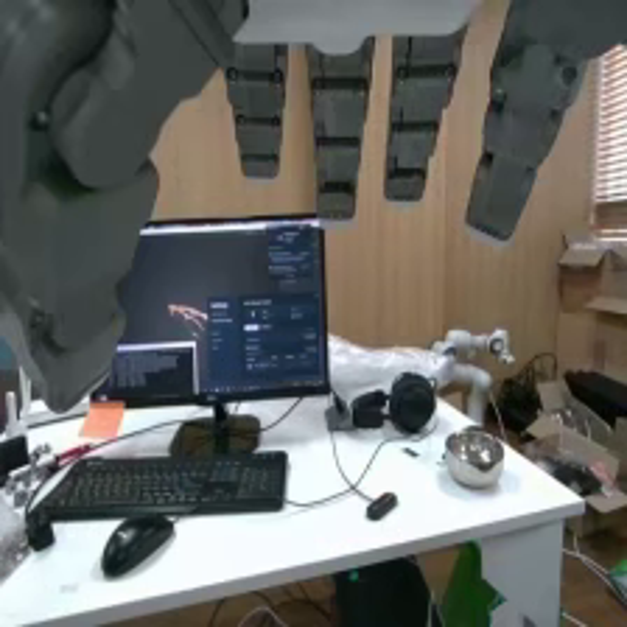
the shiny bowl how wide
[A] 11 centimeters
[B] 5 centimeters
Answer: [A] 11 centimeters
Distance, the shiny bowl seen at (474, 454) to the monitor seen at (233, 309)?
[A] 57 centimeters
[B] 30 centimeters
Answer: [A] 57 centimeters
